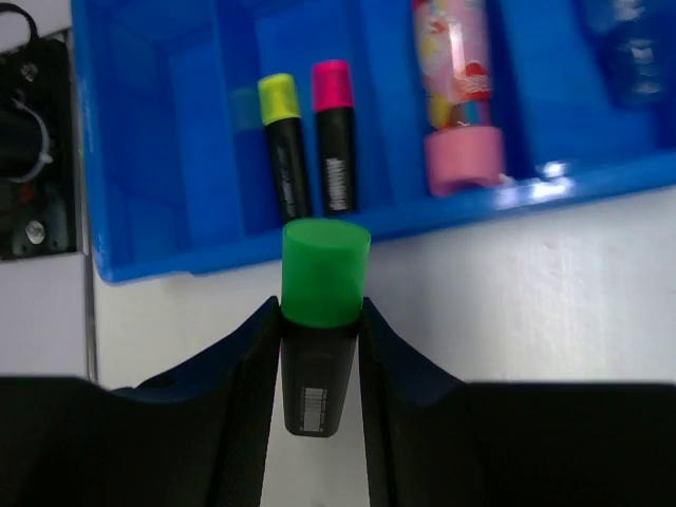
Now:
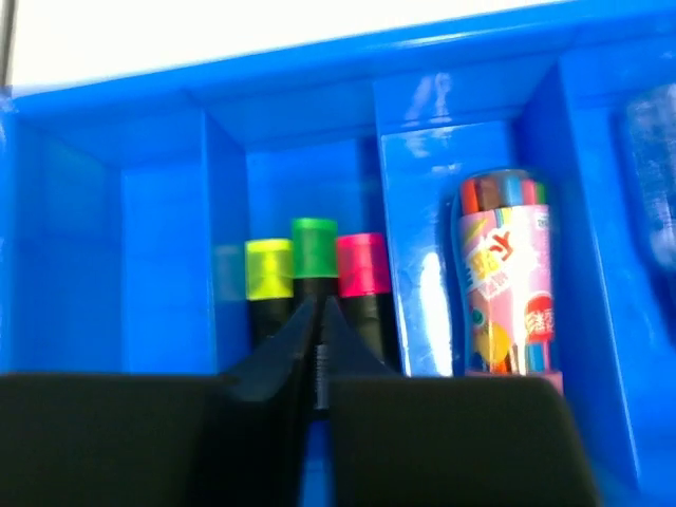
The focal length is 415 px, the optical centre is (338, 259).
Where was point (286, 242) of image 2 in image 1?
[287, 75]
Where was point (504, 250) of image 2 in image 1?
[438, 31]
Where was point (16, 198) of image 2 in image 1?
[96, 55]
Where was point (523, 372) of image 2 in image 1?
[460, 126]
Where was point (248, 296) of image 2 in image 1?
[264, 122]
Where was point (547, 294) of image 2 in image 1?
[477, 62]
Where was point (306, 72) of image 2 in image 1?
out of view
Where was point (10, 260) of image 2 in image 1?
[97, 96]
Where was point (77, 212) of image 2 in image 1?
[139, 76]
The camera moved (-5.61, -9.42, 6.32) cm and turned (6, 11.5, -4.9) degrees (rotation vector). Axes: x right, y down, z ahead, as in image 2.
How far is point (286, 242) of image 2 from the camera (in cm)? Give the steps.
In image 1: (287, 75)
Lens distortion: small
With the camera's turn undone = (287, 75) rotated by (-6, -11.5, 4.9) degrees = (218, 111)
Parallax in y = 111 - 242 = -131 px
Pixels from centre = 111 - 259 = -148 px
Depth = (focal length * move down - pixels from centre * move ahead) / parallax = (415 * (-9.42) - (-148) * 6.32) / (-131) = (-3909.3 - (-935.36)) / (-131) = -2973.94 / (-131) = 22.7 cm
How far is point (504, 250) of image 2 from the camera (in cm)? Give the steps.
In image 1: (438, 31)
Lens distortion: small
With the camera's turn undone = (438, 31) rotated by (-6, -11.5, 4.9) degrees = (366, 96)
Parallax in y = 96 - 250 = -154 px
Pixels from centre = 96 - 259 = -163 px
Depth = (focal length * move down - pixels from centre * move ahead) / parallax = (415 * (-9.42) - (-163) * 6.32) / (-154) = (-3909.3 - (-1030.16)) / (-154) = -2879.14 / (-154) = 18.7 cm
